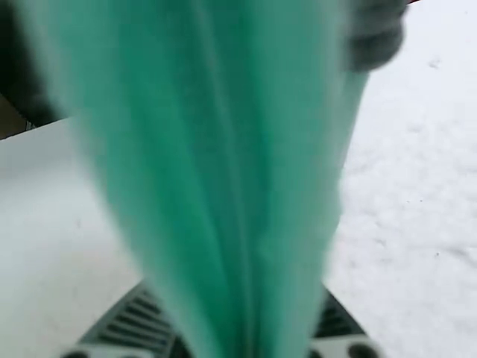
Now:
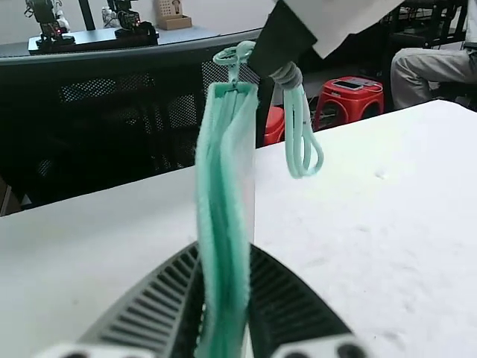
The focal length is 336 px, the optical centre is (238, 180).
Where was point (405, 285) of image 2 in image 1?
[463, 189]
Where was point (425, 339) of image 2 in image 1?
out of view
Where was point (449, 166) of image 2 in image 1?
out of view
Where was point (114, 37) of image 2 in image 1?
out of view
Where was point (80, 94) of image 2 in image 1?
out of view
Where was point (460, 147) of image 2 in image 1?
out of view
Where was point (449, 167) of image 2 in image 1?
out of view
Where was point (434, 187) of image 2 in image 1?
out of view
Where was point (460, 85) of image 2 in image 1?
out of view
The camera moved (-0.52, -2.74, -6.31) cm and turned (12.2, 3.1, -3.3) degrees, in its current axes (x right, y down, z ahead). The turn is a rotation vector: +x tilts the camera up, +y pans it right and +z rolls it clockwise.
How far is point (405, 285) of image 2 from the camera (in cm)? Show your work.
In image 1: (463, 189)
Lens distortion: small
With the camera's turn undone = (463, 189) rotated by (-12.2, -3.1, 3.3) degrees = (441, 273)
Parallax in x = 441 - 405 = 36 px
Pixels from centre = 441 - 238 = 203 px
Depth = (focal length · move right - pixels from centre · move ahead) / parallax = (336 · (-0.52) - 203 · (-6.31)) / 36 = (-174.72 - (-1280.93)) / 36 = 1106.21 / 36 = 30.7 cm
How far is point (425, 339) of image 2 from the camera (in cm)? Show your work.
In image 1: out of view, so can't triangulate
Depth by eye ≈ 26.6 cm
